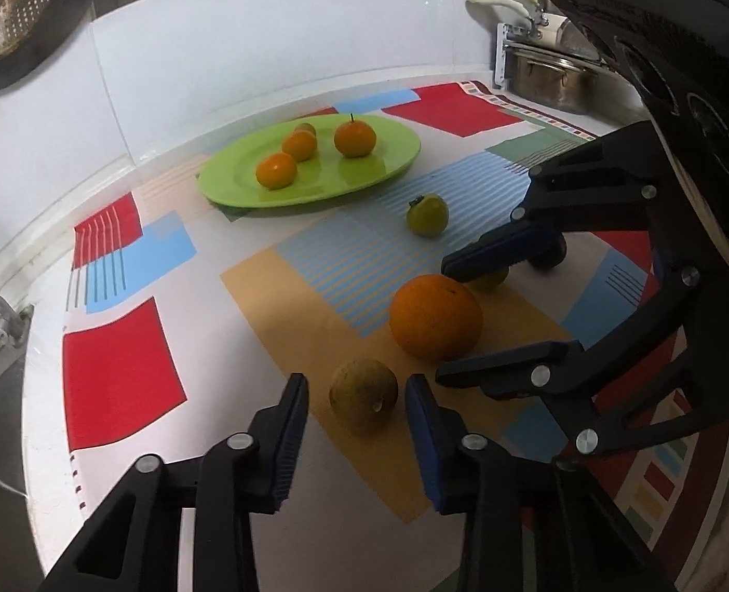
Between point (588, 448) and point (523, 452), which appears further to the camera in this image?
point (523, 452)

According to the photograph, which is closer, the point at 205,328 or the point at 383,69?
the point at 205,328

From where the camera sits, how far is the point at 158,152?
29.5 centimetres

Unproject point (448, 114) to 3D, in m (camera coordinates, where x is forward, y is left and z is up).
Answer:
(0.400, -0.123, 0.264)

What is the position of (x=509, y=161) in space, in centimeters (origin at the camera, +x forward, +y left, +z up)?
(29.2, -15.4, 14.3)

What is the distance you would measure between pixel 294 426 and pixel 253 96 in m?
0.407

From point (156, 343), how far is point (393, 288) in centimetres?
14.6

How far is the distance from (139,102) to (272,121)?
0.178m

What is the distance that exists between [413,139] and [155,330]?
0.275 m

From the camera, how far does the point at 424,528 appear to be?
96mm

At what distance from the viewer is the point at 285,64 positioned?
13.09 inches

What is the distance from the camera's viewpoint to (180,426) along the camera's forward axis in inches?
5.00

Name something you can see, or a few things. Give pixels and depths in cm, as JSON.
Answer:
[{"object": "pot", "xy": [553, 80], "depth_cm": 44.3}]

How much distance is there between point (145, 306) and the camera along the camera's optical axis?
183mm

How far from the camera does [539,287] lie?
0.173m

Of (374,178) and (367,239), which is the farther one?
(374,178)

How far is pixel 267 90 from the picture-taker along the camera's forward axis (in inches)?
13.49

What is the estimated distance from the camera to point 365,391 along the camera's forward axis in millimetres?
113
